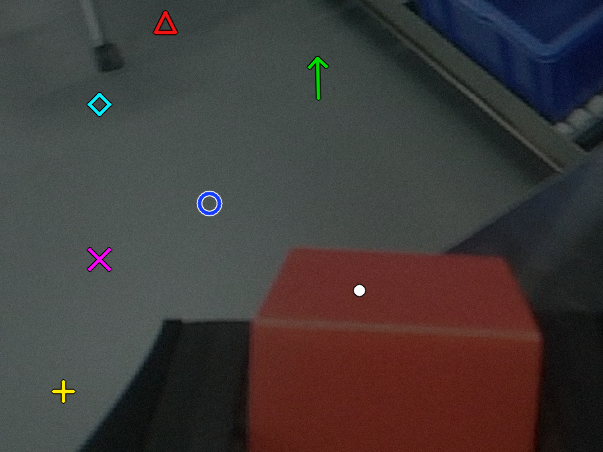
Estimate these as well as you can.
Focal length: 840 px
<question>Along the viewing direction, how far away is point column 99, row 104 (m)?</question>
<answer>1.59 m</answer>
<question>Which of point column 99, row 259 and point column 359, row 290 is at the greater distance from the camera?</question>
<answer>point column 99, row 259</answer>
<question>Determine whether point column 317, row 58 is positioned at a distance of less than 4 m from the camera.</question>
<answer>yes</answer>
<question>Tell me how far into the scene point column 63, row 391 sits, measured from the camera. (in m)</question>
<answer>1.24 m</answer>
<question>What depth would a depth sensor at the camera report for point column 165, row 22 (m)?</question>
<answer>1.72 m</answer>
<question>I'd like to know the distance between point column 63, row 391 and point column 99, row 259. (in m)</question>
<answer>0.22 m</answer>
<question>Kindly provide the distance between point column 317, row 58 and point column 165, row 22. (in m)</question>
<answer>0.35 m</answer>
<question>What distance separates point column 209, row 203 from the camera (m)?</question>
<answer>1.41 m</answer>
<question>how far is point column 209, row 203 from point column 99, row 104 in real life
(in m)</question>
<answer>0.35 m</answer>
